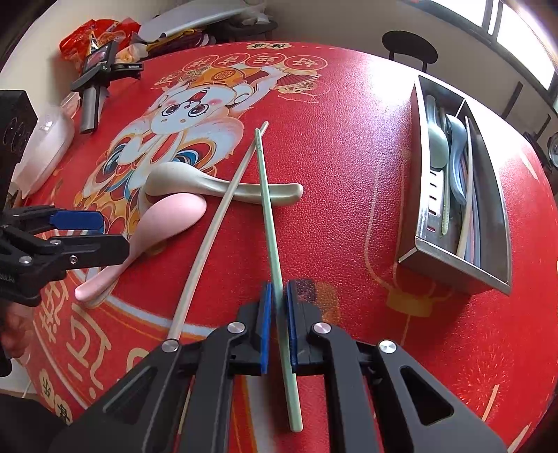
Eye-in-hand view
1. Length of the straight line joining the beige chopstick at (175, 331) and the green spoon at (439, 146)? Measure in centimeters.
27.9 centimetres
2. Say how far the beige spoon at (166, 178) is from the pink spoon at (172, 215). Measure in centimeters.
4.0 centimetres
